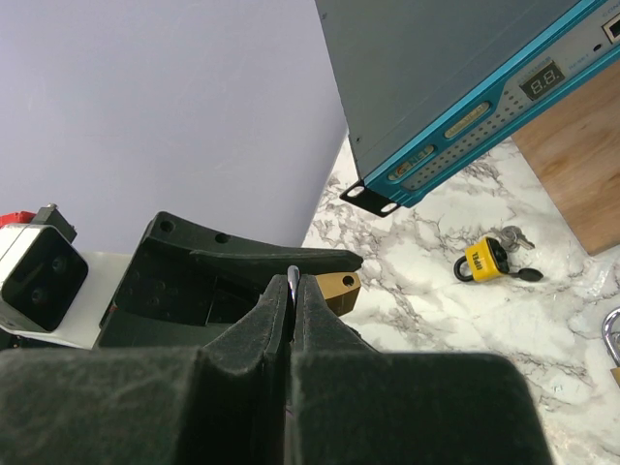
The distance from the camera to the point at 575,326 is 38.8 cm.
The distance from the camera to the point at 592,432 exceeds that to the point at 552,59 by 18.8 cm.
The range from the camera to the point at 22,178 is 56.1 cm.
